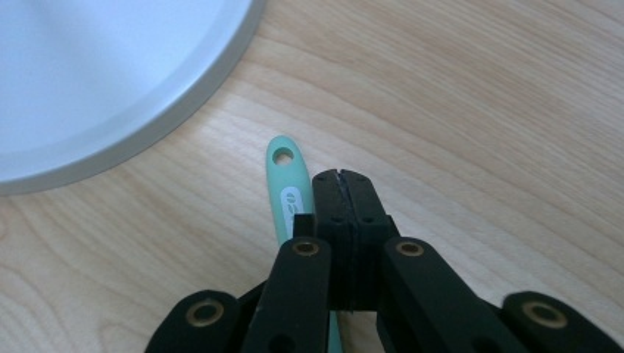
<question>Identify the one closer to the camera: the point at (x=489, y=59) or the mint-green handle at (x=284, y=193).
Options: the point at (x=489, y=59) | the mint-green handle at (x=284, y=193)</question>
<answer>the mint-green handle at (x=284, y=193)</answer>
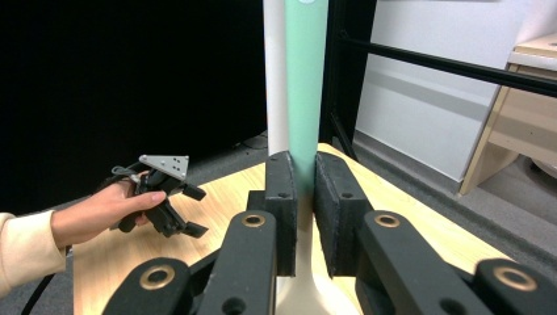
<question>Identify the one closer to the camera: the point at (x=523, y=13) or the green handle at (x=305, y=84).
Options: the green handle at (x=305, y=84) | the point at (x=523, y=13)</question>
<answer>the green handle at (x=305, y=84)</answer>
